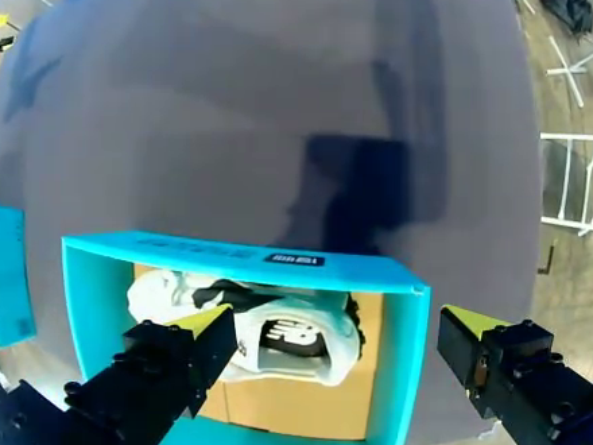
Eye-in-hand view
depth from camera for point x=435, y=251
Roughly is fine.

Somewhere near 32 centimeters.

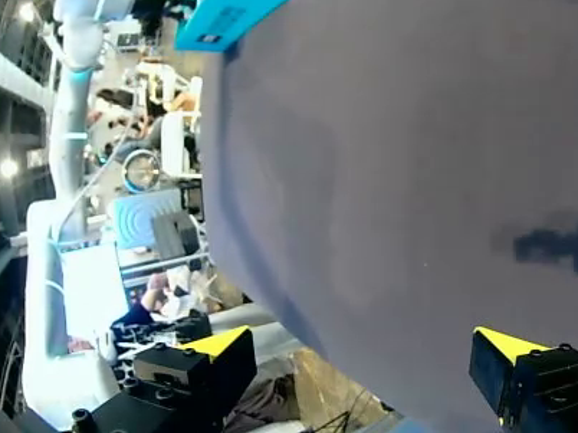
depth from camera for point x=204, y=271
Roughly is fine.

Somewhere near 437 centimeters.

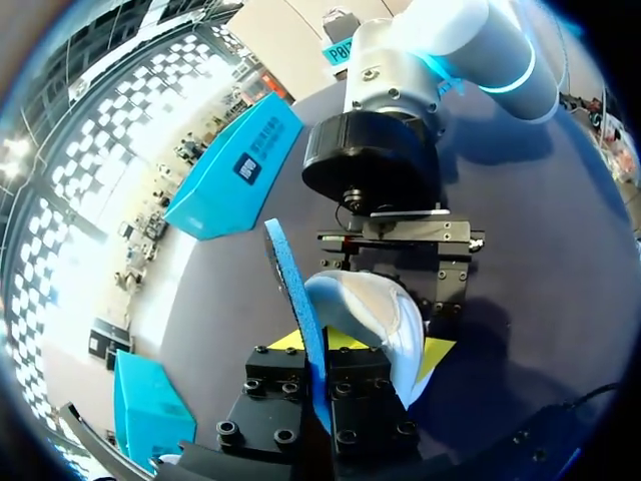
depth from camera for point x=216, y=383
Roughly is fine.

Somewhere near 26 centimeters.

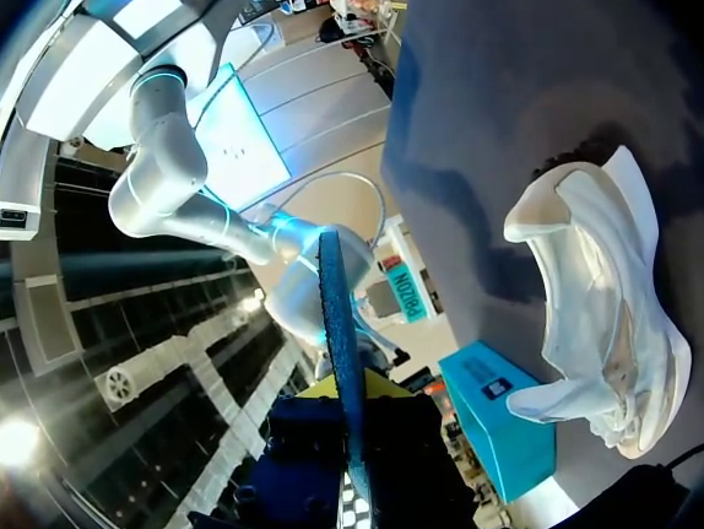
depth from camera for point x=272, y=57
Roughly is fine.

Somewhere near 178 centimeters.

